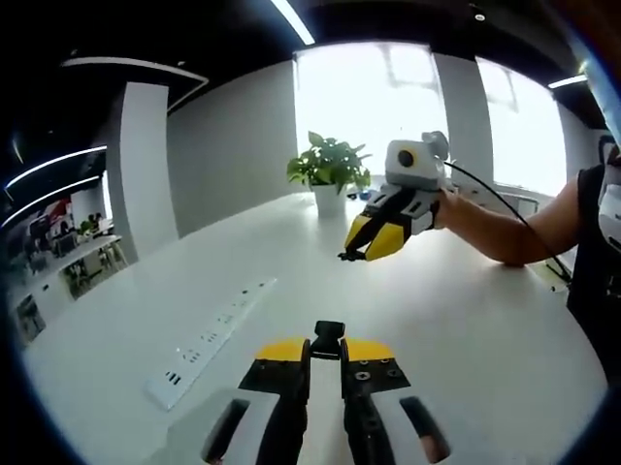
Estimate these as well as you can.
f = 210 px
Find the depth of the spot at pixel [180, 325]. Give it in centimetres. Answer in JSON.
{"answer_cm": 25.1}
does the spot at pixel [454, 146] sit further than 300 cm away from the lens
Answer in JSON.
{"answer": false}
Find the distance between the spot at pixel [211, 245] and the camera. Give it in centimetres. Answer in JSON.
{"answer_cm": 60.4}
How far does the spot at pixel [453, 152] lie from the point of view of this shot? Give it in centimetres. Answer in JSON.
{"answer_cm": 174.0}
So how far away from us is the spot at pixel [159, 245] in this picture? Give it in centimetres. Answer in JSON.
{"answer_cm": 191.2}
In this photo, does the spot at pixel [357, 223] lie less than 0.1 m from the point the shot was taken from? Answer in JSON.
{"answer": false}
